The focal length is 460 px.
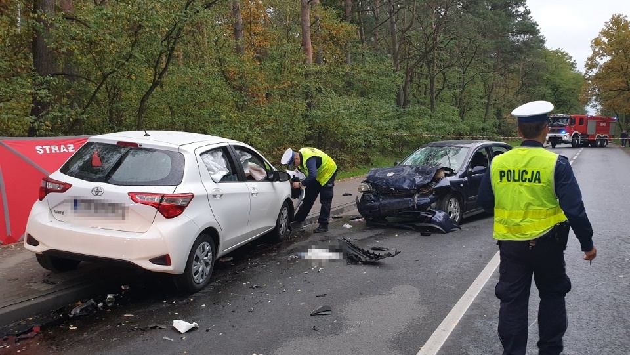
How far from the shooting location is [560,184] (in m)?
3.02

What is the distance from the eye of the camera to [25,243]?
4.80 meters

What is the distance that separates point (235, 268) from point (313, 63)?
1351cm

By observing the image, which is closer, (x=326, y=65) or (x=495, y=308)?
(x=495, y=308)

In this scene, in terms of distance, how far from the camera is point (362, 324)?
421cm

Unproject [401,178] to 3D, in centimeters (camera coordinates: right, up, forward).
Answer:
(153, -1, 810)

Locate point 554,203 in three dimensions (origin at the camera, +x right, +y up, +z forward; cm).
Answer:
(162, -17, 312)

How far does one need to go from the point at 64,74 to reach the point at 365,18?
23715 millimetres

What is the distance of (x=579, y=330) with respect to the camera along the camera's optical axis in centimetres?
403

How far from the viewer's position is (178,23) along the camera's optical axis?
32.7ft

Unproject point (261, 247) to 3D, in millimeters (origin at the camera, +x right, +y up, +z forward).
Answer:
(-837, -1099, 7211)

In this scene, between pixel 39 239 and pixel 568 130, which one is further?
pixel 568 130

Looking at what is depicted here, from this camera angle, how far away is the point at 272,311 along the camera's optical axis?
4.54 meters

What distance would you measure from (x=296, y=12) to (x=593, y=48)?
38541 millimetres

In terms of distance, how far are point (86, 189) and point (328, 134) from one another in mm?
14424

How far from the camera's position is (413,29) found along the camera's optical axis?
33.2 m

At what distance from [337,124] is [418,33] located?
1685 centimetres

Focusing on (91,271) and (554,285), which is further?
(91,271)

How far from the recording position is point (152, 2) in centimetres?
932

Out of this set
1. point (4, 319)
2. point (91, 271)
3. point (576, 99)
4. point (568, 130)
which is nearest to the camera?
point (4, 319)

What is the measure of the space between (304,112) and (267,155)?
2.44 m

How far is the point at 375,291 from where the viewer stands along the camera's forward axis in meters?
5.09

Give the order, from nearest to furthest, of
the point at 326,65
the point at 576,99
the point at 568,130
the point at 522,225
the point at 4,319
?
1. the point at 522,225
2. the point at 4,319
3. the point at 326,65
4. the point at 568,130
5. the point at 576,99
